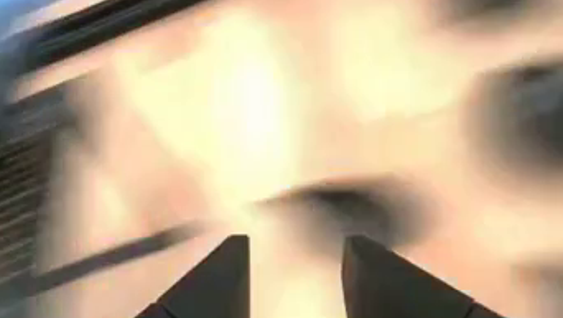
Which of the spot at pixel (364,160) and the spot at pixel (224,137) is at the greater distance from the camera?
The spot at pixel (224,137)
For this image, determine the depth of the spot at pixel (15,299). Give it in inches. Roughly is fine.
~16 inches
Which of these is closer to the viewer: the spot at pixel (93,254) or the spot at pixel (473,224)?
The spot at pixel (473,224)
